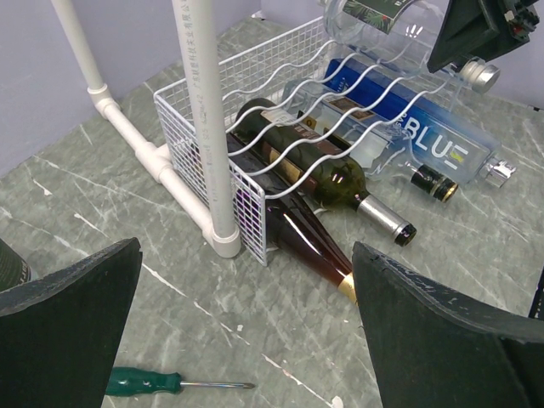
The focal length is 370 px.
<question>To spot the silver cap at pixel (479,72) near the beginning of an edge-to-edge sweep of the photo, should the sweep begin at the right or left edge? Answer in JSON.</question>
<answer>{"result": "right"}</answer>
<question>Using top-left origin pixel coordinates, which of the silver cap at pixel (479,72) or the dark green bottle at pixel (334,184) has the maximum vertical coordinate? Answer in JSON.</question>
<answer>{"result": "the dark green bottle"}</answer>
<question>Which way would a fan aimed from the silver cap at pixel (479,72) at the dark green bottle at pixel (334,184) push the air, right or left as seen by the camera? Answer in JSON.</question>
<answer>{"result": "left"}</answer>
